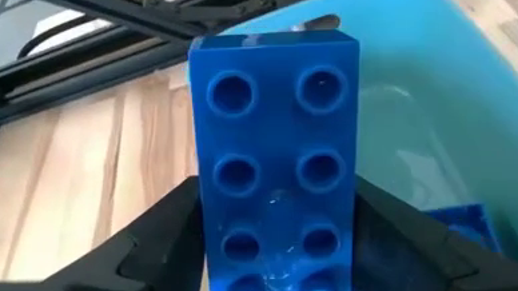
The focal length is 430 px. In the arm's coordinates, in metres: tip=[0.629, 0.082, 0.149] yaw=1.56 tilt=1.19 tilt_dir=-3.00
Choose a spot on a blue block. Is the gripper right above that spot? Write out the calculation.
Blue block: pixel (274, 195)
Where the gripper would land: (272, 195)
Gap right in the image ≈ 0.004 m
Gap up in the image ≈ -0.012 m
Image right, in the arm's axes = (cos(yaw), sin(yaw)) = (cos(1.56), sin(1.56)) = (0.011, 1.000)
Image up, in the arm's axes = (-sin(yaw), cos(yaw)) = (-1.000, 0.011)
Move = gap right * image right + gap up * image up = 0.004 * (0.011, 1.000) + (-0.012) * (-1.000, 0.011) = (0.012, 0.004) m
New position = tip + move = (0.629, 0.082) + (0.012, 0.004) = (0.641, 0.086) m
Distance to move = sqrt(0.012^2 + 0.004^2) = 0.013 m
Lined up (within 0.02 m)? 0.013 < 0.02, so yes
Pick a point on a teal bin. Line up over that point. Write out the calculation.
Teal bin: pixel (491, 79)
Where the gripper would land: (272, 195)
Gap right in the image ≈ 0.085 m
Gap up in the image ≈ 0.080 m
Image right, in the arm's axes = (cos(yaw), sin(yaw)) = (cos(1.56), sin(1.56)) = (0.011, 1.000)
Image up, in the arm's axes = (-sin(yaw), cos(yaw)) = (-1.000, 0.011)
Move = gap right * image right + gap up * image up = 0.085 * (0.011, 1.000) + 0.080 * (-1.000, 0.011) = (-0.079, 0.086) m
New position = tip + move = (0.629, 0.082) + (-0.079, 0.086) = (0.550, 0.168) m
Distance to move = sqrt((-0.079)^2 + 0.086^2) = 0.117 m
Lined up already (within 0.02 m)? 0.117 >= 0.02, so no
